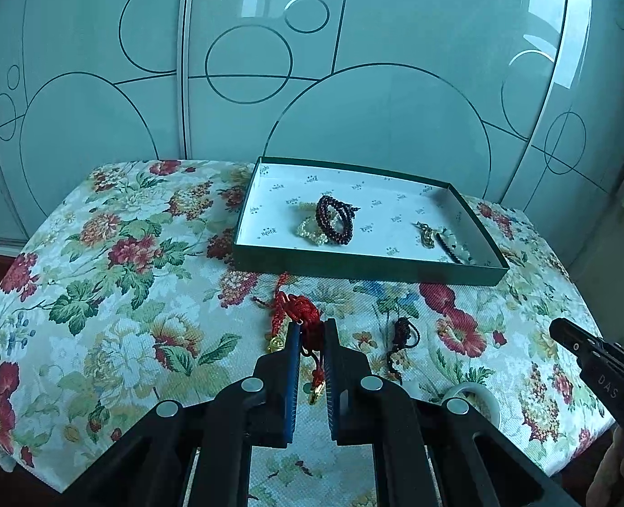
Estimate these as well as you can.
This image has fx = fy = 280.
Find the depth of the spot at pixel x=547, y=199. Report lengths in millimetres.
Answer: ~596 mm
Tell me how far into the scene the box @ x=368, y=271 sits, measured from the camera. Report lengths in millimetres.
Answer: ~284 mm
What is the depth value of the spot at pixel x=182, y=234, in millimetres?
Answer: ~310 mm
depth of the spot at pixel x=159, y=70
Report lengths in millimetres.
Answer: ~368 mm
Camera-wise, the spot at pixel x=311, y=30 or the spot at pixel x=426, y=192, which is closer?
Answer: the spot at pixel x=311, y=30
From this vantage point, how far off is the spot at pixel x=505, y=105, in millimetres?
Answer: ~412 mm
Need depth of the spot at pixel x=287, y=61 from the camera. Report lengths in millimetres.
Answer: ~386 mm
